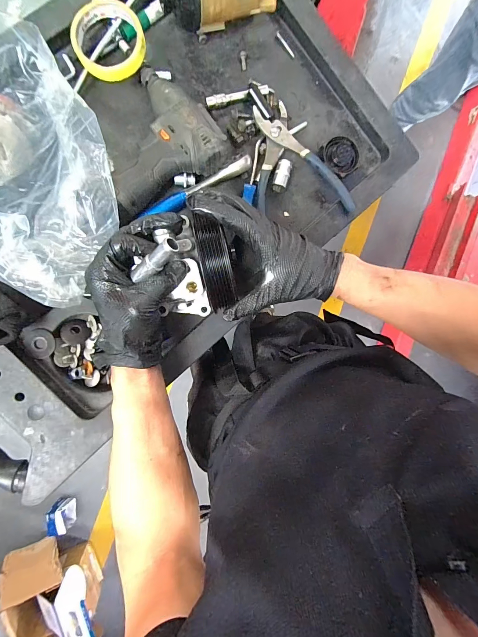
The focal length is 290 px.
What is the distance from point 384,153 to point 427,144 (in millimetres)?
1400

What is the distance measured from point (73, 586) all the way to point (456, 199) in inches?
87.66

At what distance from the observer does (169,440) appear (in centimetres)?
33.0

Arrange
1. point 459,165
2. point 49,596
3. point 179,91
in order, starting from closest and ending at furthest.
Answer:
point 179,91 → point 49,596 → point 459,165

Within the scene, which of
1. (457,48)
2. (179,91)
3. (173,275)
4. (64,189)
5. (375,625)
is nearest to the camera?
(375,625)

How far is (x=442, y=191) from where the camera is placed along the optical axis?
1407 mm

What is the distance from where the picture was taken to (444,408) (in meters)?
0.222

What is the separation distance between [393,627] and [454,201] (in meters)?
1.622

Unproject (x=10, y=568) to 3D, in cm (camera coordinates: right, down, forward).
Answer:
(-86.6, 95.0, 111.4)

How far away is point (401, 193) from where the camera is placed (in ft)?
5.137

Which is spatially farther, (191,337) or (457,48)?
(457,48)

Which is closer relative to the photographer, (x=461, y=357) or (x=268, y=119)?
(x=461, y=357)

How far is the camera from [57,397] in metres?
0.384

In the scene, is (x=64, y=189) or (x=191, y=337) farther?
(x=191, y=337)

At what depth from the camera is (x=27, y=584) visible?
113.6 cm

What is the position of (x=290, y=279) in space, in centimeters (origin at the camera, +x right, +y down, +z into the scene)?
(5.6, -4.3, 32.2)

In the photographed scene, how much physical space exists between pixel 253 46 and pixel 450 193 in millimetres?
1347

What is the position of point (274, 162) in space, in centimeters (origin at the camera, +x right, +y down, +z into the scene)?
(5.0, -22.3, 42.1)

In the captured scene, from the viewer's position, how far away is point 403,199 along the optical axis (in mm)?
1562

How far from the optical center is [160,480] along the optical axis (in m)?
0.315

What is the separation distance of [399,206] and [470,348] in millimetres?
1544

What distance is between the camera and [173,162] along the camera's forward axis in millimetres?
377

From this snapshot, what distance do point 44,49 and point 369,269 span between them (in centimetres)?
39.8
